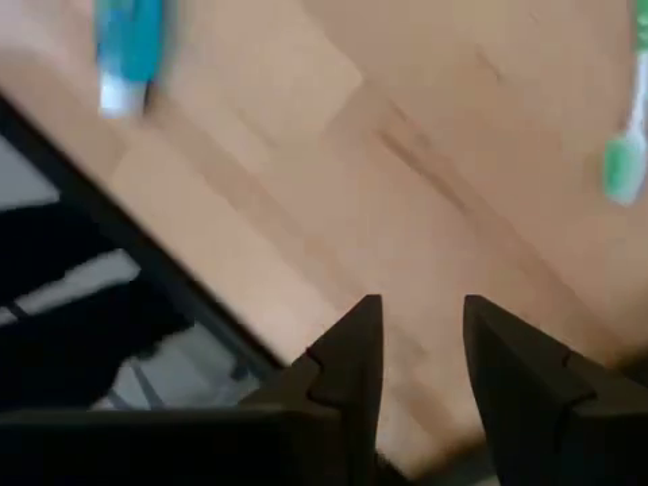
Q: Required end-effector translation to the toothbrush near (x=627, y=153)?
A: 100 mm to the right; 22 mm up; 106 mm forward
